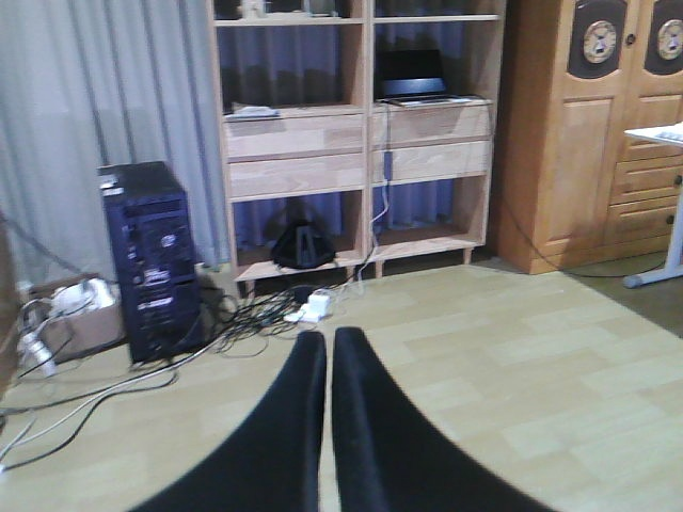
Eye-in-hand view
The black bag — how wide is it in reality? approximately 218 millimetres
